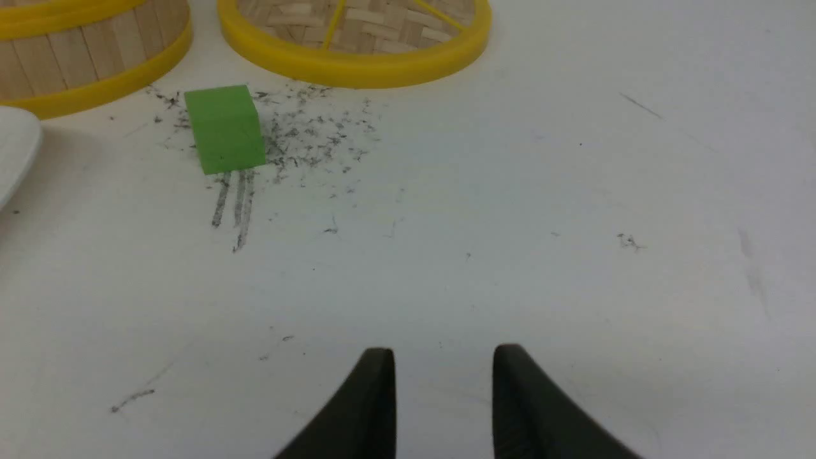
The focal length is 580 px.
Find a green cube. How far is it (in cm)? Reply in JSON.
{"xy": [225, 122], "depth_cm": 31.1}
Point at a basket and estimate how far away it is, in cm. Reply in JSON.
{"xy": [89, 50], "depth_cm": 34.7}
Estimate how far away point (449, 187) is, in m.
0.34
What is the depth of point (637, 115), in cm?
40.9
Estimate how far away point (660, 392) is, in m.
0.25
